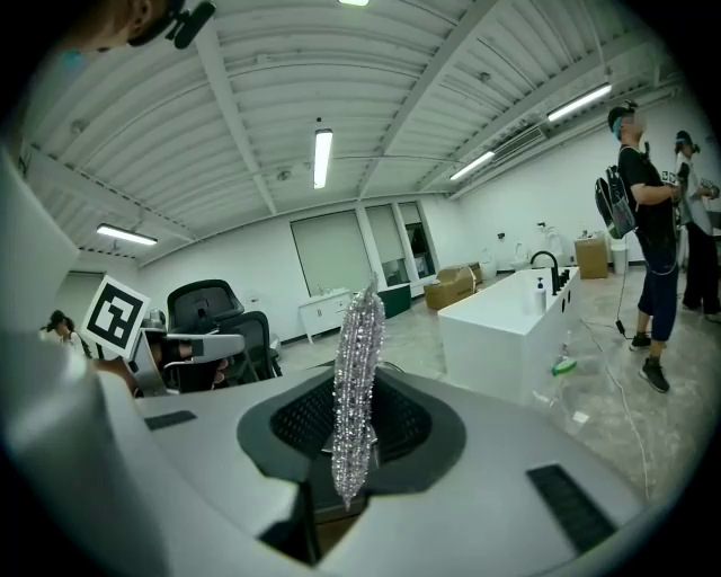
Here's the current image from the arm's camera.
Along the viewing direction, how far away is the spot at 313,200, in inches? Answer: Somewhere near 131.1 inches.
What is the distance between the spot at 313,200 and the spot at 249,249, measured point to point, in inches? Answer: My estimate is 66.4 inches.
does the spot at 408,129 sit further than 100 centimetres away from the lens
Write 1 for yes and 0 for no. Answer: 1
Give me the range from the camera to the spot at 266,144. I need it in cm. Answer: I'd say 156.8 centimetres.
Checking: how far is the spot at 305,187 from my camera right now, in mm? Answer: Its depth is about 2886 millimetres.
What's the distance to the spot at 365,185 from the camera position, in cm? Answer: Around 311.4 centimetres.
